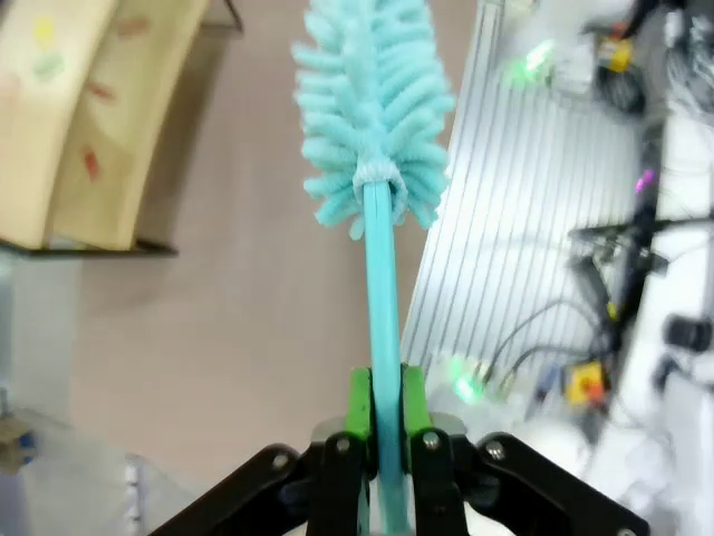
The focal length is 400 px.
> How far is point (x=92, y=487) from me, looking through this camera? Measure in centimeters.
153.4 cm
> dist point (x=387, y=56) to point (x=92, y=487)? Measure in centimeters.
229.1 cm
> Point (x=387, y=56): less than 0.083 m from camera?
no
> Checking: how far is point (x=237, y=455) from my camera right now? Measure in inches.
25.6 in
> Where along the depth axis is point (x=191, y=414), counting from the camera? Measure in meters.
0.644 m
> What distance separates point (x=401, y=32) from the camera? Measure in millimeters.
140 mm
